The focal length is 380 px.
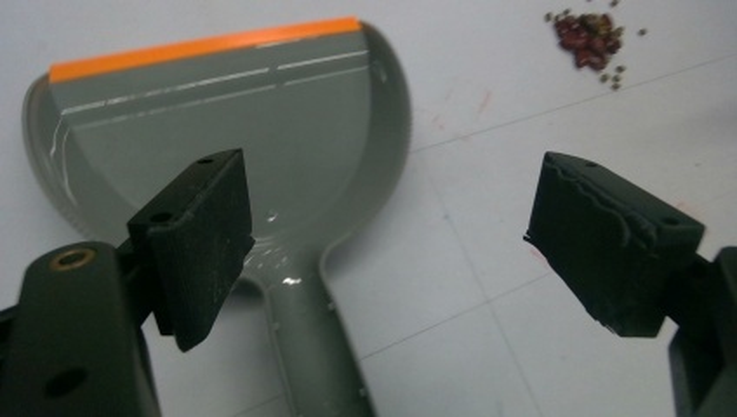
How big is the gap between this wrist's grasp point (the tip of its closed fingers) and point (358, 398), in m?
0.08

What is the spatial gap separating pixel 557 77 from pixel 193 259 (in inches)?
10.37

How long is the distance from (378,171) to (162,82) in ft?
0.42

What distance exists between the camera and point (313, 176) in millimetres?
204

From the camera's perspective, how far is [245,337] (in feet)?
0.56

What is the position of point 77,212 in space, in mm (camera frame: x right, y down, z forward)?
(-137, 2, 176)

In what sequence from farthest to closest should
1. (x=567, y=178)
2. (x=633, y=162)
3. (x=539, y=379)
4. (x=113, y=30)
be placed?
1. (x=633, y=162)
2. (x=113, y=30)
3. (x=539, y=379)
4. (x=567, y=178)

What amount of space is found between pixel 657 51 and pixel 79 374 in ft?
1.22

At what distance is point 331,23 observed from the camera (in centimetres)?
23.7

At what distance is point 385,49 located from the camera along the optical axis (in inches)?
8.89

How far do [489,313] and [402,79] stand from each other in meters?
0.14

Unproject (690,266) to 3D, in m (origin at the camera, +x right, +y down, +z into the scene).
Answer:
(0.061, 0.011, 0.071)

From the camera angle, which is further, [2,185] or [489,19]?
[489,19]

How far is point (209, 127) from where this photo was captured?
203 millimetres

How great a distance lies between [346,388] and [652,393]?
16.7 cm

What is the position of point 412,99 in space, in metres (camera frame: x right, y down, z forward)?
(0.027, -0.067, 0.231)

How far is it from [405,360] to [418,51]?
187 millimetres

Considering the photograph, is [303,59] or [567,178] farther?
[303,59]

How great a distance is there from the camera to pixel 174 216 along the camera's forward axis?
73 mm

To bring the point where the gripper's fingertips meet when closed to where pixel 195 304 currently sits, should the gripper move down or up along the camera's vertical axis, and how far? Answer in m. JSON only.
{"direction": "down", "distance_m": 0.024}

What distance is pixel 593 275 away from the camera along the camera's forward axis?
0.08 meters

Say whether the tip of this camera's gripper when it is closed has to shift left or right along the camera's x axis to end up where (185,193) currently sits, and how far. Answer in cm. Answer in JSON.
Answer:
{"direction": "left", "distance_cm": 4.4}

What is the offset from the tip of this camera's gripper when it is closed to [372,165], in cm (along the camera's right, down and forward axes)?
(-0.2, -1.9, 10.1)

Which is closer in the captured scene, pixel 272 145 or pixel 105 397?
pixel 105 397

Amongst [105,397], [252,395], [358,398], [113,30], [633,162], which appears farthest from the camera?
[633,162]

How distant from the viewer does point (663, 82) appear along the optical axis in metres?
0.27

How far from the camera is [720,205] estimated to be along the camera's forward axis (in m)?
0.24
